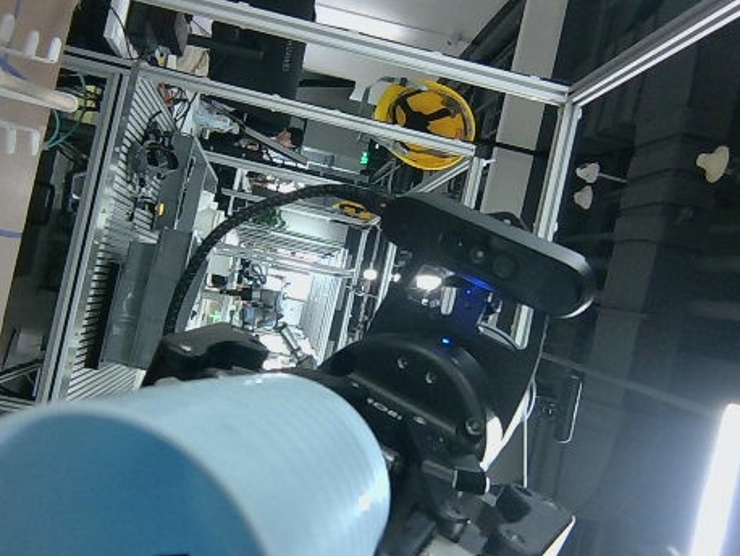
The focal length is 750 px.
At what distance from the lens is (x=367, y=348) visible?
0.933 feet

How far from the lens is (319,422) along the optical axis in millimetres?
176

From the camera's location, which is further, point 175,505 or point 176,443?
point 175,505

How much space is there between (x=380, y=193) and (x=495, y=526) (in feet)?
0.492

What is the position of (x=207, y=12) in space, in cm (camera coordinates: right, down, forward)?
(-29.4, -48.1, 136.4)

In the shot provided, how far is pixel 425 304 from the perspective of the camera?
312mm

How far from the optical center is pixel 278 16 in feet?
4.496

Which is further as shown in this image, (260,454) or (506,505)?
(506,505)

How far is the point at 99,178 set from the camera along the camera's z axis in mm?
1812

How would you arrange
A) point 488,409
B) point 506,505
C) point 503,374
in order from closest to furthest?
point 506,505
point 488,409
point 503,374

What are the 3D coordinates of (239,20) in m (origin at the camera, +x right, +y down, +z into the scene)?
(-0.236, -0.467, 1.367)

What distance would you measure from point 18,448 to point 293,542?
64 mm

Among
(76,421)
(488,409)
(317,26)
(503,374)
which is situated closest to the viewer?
(76,421)

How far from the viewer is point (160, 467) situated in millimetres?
170

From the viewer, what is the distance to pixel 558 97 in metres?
1.424

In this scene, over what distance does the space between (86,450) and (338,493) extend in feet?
0.184

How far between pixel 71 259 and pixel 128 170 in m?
0.331

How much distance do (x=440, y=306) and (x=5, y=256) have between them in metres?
1.123

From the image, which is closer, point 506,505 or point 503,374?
point 506,505

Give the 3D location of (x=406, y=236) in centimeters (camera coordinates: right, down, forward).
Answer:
(1.5, -1.7, 30.8)

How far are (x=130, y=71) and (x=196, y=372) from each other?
5.866ft

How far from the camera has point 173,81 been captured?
6.390 ft

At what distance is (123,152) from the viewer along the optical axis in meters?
1.931
